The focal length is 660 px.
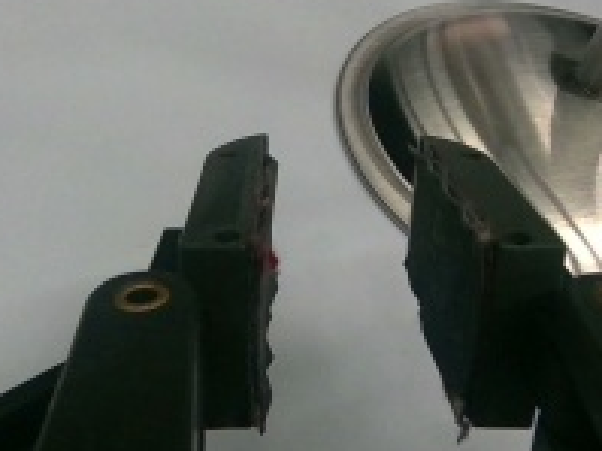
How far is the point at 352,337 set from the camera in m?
0.145

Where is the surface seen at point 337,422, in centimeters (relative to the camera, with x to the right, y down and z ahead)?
(0.7, 3.8, 13.2)

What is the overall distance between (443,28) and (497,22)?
0.075 ft

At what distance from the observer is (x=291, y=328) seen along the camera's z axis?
144mm

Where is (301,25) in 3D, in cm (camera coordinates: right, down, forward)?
(0.0, -7.0, 22.4)

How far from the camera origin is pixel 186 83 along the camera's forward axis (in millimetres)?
195

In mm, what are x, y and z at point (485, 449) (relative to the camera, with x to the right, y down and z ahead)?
(36, 43, 132)

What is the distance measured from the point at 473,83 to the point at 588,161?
0.140 feet

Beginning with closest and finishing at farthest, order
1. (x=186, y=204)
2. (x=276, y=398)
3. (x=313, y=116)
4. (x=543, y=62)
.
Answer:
1. (x=276, y=398)
2. (x=186, y=204)
3. (x=313, y=116)
4. (x=543, y=62)

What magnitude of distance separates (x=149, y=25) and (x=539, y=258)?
17.1 centimetres

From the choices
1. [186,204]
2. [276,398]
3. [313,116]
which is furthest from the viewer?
[313,116]

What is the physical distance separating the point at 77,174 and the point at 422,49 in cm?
11.8

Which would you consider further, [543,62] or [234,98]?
[543,62]

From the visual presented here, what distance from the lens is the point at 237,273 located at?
0.236ft

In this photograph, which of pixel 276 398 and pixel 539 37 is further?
pixel 539 37

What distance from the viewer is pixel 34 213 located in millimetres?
155

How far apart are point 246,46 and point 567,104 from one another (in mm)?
103

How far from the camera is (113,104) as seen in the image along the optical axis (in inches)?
7.27

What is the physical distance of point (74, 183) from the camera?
16.3 centimetres

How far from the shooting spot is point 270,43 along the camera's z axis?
0.214 meters

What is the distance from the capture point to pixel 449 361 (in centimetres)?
9.0

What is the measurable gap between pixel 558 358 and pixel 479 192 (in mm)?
24

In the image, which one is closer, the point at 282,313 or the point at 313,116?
the point at 282,313
